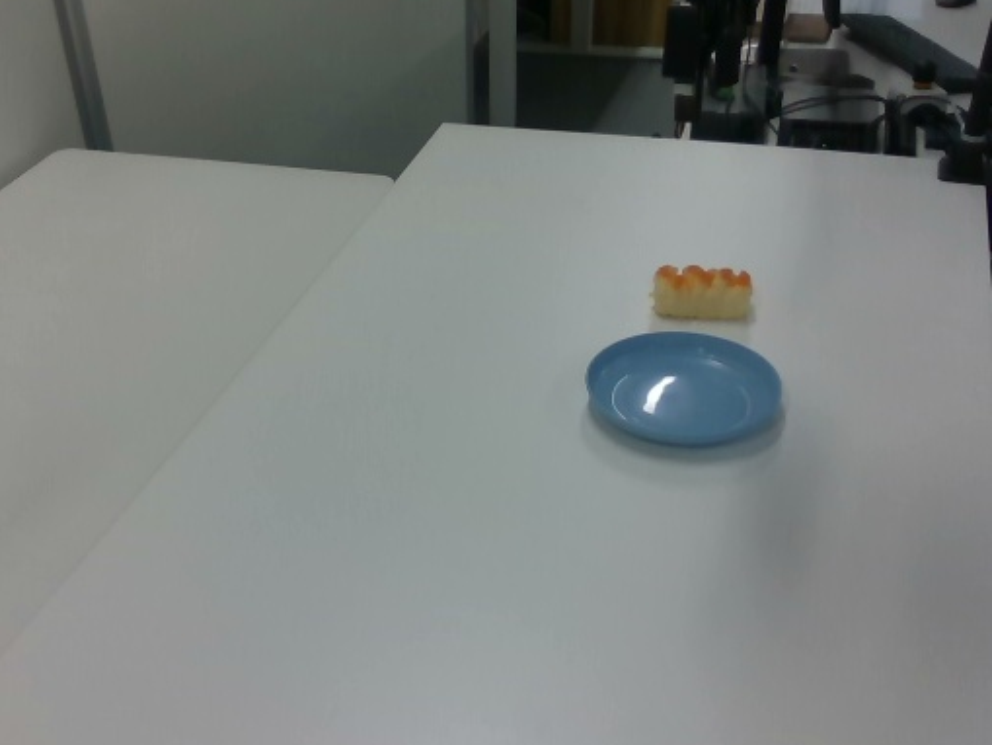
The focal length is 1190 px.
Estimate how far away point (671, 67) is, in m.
0.979
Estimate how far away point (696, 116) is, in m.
1.014
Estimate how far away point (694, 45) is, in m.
0.960
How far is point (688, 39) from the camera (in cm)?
95.9
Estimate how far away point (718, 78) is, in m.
1.082
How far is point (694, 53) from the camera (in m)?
0.964
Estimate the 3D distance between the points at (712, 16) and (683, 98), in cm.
6.7
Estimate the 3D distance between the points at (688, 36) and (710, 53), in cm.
4.1
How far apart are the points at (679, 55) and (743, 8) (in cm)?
8.1
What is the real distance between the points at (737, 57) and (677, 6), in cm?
13.4
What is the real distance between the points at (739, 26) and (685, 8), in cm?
10.8
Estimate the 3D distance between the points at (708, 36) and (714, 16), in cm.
1.8
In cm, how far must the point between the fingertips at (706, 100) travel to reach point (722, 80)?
4.4
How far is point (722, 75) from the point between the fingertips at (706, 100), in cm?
4.4
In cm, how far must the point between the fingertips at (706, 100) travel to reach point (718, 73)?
4.5
